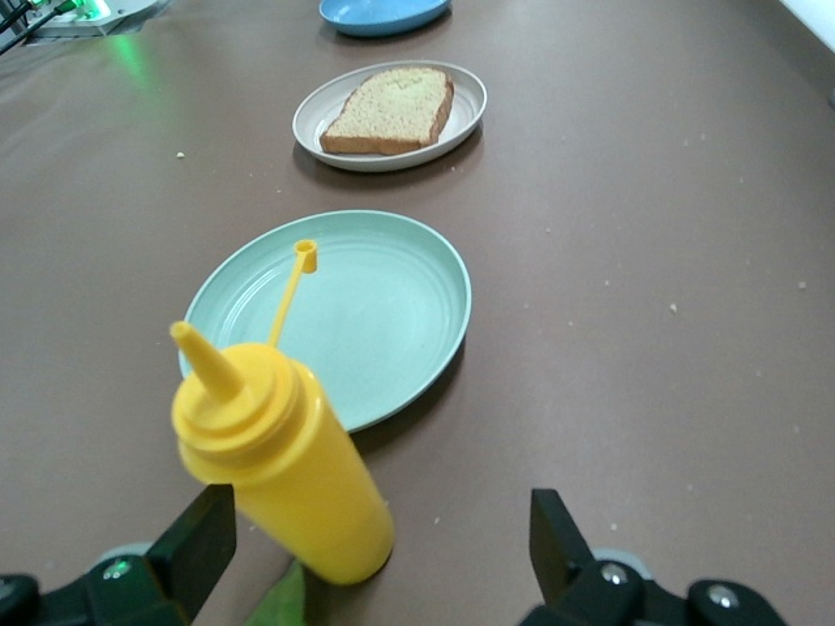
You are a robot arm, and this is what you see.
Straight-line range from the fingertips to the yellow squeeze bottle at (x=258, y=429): 51 mm.
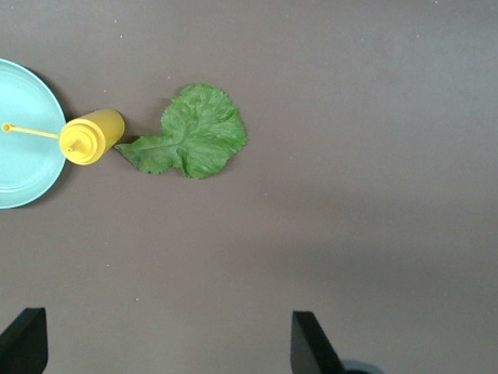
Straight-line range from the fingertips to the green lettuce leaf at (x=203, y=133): 401 mm.
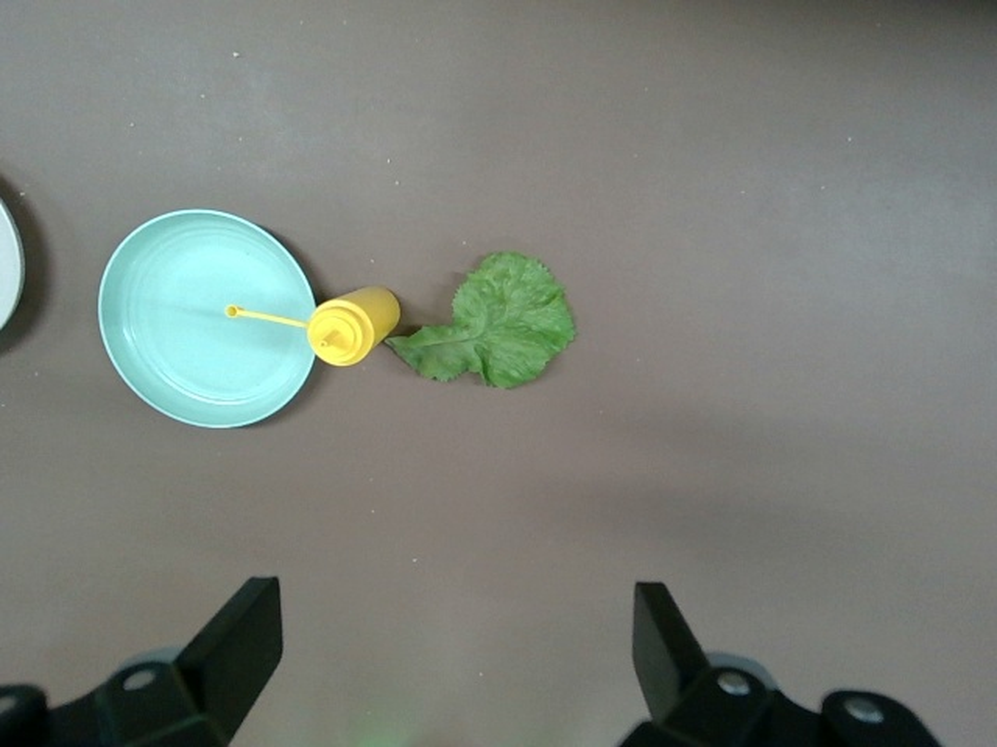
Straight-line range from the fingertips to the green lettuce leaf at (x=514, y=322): 404 mm.
